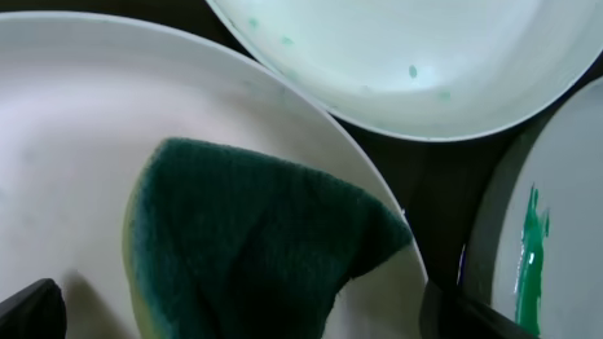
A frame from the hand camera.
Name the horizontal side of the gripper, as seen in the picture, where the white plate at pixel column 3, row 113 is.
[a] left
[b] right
a
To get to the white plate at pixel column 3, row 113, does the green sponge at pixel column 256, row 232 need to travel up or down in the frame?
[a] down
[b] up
b
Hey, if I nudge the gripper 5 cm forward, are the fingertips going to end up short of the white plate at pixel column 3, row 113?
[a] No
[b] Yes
a
